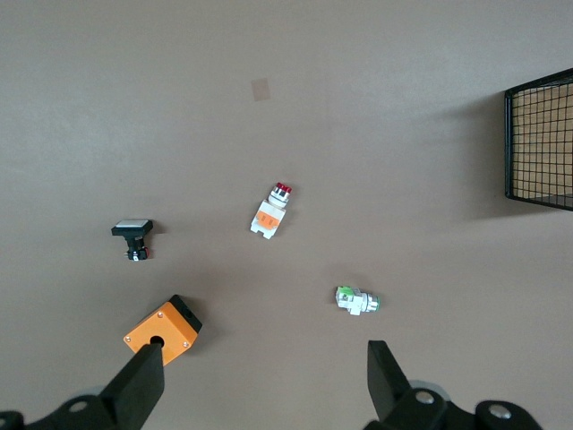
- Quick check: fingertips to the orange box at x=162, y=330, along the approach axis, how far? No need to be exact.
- The orange box at x=162, y=330: 33 centimeters.
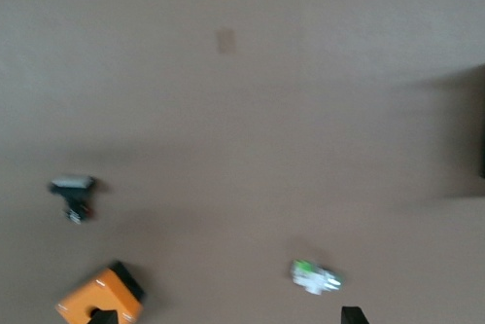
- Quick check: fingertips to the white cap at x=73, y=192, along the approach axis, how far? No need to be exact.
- The white cap at x=73, y=192: 33 centimeters.
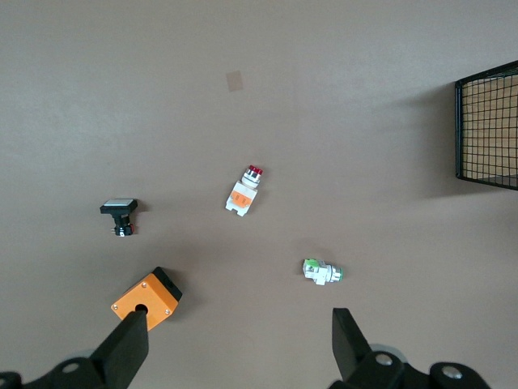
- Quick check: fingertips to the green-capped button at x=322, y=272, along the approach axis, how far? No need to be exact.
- The green-capped button at x=322, y=272: 35 centimeters.
